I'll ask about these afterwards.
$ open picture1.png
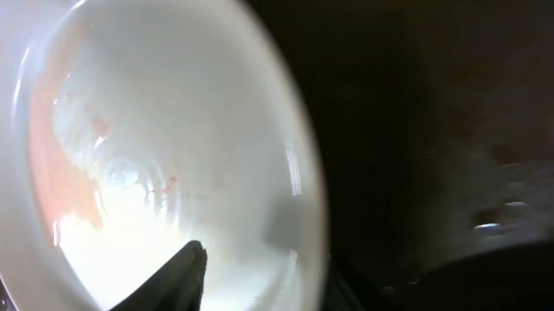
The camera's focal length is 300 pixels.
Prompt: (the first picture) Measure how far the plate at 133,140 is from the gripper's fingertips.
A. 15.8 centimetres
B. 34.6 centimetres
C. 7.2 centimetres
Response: C.

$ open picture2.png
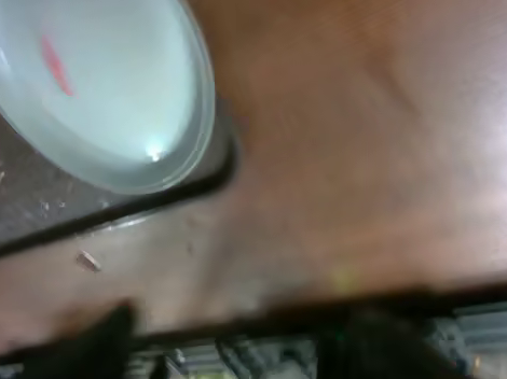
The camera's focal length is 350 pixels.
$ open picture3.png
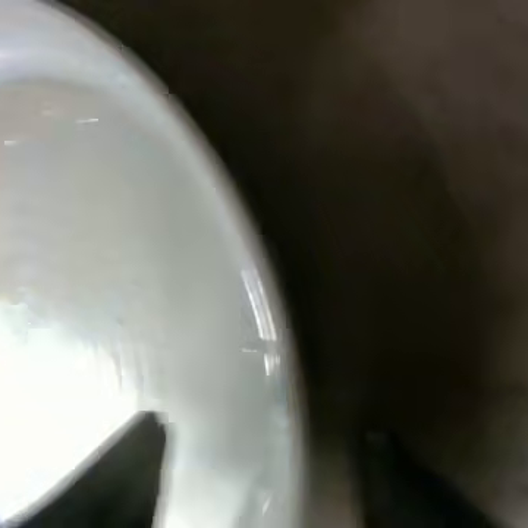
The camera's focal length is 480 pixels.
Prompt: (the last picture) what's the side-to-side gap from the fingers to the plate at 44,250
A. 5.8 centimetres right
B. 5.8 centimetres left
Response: B.

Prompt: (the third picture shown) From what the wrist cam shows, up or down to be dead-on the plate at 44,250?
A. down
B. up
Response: B.

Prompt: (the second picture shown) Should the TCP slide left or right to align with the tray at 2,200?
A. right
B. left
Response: B.

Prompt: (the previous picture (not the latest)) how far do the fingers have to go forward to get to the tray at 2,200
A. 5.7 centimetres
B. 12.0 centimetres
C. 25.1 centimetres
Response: C.

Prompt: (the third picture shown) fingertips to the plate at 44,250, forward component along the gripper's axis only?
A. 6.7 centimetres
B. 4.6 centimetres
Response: B.

